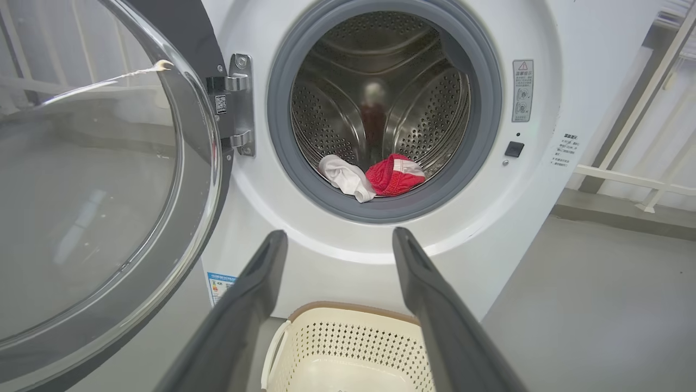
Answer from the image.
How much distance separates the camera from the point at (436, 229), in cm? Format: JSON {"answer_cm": 46.1}
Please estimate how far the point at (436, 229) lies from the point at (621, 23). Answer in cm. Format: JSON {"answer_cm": 34.5}
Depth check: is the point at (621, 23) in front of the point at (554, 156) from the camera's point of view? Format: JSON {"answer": true}
